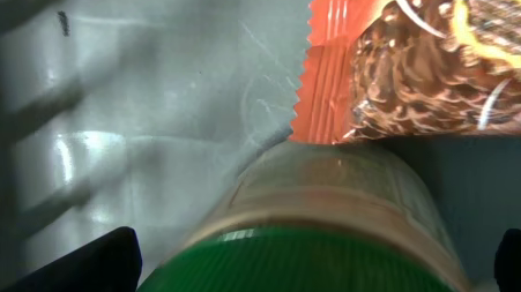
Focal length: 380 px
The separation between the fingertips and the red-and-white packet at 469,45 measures 2.5 inches.
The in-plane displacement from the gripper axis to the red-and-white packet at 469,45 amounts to 1.5 inches right and 1.9 inches up.
